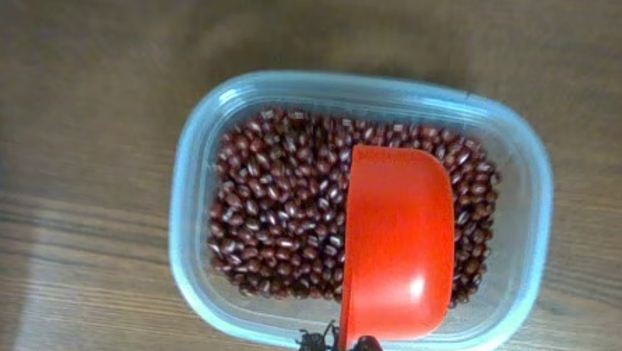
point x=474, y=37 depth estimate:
0.259 metres.
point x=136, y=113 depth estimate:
0.275 metres.
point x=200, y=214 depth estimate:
0.204 metres.
